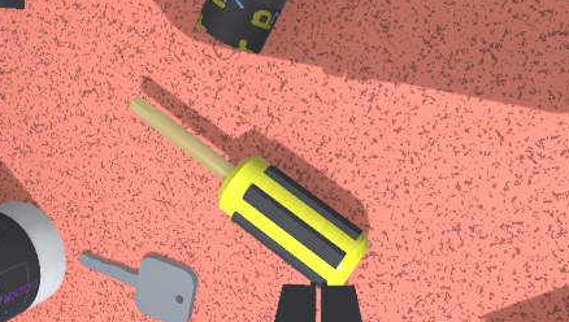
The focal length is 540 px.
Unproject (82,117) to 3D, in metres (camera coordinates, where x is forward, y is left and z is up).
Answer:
(0.250, 0.090, 0.020)

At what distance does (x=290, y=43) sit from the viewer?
0.206 meters

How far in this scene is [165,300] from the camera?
248 millimetres

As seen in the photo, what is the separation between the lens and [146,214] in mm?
248

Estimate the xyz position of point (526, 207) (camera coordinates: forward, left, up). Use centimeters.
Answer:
(18.6, -8.5, -1.6)

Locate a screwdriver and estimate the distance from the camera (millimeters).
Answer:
(273, 207), 195 millimeters

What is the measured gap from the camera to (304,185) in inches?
8.50

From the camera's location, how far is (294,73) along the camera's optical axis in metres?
0.208

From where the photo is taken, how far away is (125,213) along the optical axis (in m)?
0.252

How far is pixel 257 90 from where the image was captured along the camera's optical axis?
0.706 feet

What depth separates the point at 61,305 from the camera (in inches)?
10.89

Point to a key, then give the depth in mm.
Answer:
(155, 286), 249 mm
